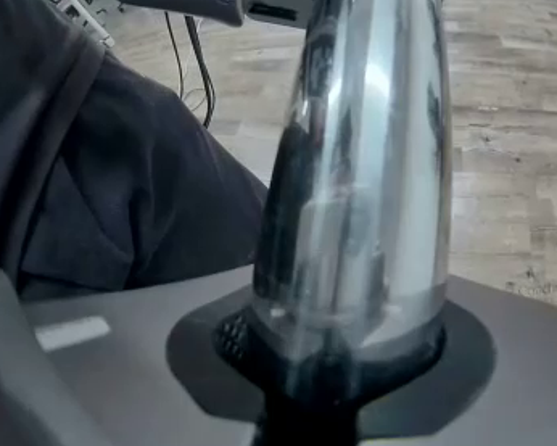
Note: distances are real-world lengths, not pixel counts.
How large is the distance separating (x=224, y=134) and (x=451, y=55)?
3.889ft

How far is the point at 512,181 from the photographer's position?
24.22 inches

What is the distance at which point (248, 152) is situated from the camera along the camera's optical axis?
1071mm

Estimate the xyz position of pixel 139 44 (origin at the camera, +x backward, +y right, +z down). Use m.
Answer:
(-1.840, -1.447, -1.543)

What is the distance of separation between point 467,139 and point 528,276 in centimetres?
54.3

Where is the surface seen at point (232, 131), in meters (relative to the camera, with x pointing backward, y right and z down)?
(-1.133, -0.235, -0.427)

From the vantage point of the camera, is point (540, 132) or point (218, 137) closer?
point (540, 132)

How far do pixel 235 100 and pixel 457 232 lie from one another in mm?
1175

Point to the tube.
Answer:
(364,107)

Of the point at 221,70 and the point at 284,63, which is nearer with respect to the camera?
the point at 284,63

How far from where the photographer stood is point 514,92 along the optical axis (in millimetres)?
614

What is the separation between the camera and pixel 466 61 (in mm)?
716

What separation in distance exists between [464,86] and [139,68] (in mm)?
2318

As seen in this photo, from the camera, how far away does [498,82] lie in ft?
2.122

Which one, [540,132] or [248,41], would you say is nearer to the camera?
[540,132]

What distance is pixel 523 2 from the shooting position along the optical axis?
55.0cm

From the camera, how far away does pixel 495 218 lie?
2.091ft

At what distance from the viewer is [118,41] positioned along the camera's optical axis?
2102mm
